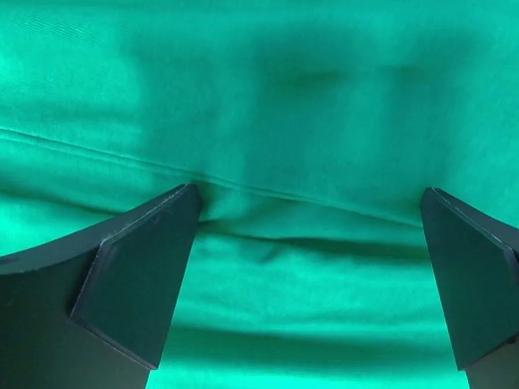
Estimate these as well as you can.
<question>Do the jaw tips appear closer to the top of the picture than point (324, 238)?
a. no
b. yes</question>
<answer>b. yes</answer>
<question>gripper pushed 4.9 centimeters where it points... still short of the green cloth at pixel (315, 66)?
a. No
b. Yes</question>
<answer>a. No</answer>
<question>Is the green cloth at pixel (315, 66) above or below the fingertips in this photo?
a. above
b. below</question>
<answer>a. above</answer>
